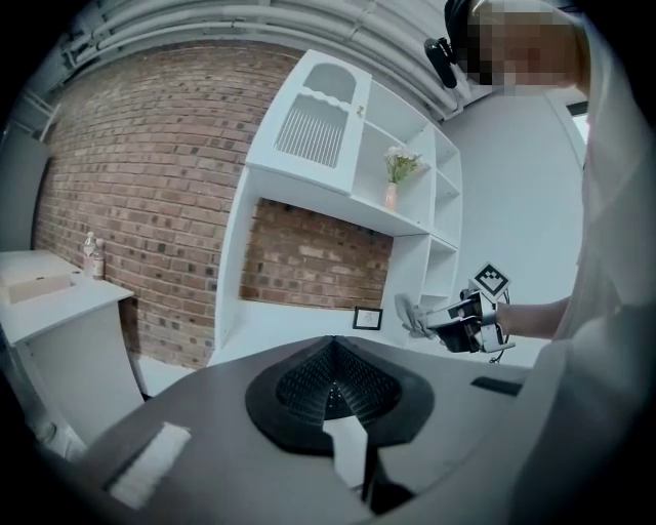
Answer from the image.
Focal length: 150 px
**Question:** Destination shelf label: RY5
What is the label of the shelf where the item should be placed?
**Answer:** Shelf RY5

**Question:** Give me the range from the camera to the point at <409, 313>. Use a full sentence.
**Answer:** Seen from the camera, the point at <409, 313> lies at a depth of 28.1 cm.

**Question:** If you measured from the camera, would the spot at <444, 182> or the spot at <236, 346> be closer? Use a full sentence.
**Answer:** Of the spot at <444, 182> and the spot at <236, 346>, the shallower in depth is the spot at <236, 346>.

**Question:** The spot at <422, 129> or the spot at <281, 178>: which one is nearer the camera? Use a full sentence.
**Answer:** Comparing the spot at <422, 129> and the spot at <281, 178>, the smaller distance from the camera belongs to the spot at <281, 178>.

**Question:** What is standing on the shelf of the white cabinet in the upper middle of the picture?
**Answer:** It is a vase holding flowers with green stems.

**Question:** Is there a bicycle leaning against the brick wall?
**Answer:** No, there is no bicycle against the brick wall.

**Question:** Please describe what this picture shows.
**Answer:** The picture shows a wide-angle view of a room with a brick wall, white furniture and a grey surface, with a person at the right whose hand is fitted with a device.

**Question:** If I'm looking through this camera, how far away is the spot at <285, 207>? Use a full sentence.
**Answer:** The spot at <285, 207> appears at a camera distance of 67.8 cm.

